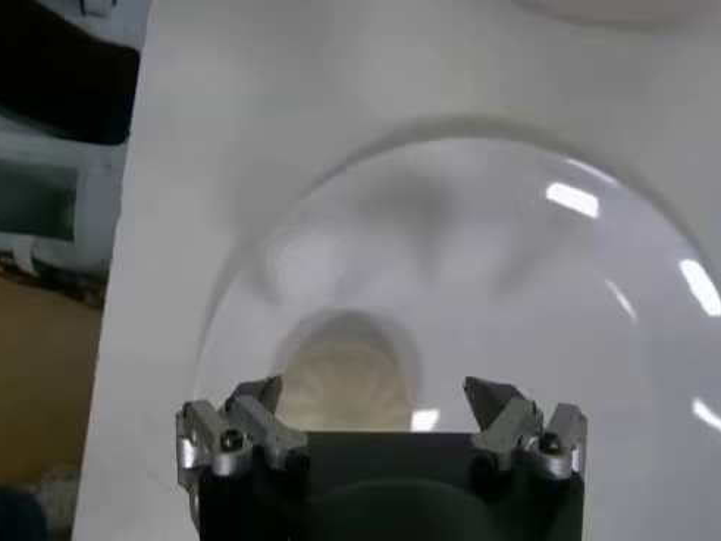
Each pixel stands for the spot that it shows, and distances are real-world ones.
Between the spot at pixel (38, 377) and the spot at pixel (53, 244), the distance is 37.5 cm.
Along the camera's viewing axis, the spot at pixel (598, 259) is 29.7 cm out.
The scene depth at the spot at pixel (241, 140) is 30.2 cm.
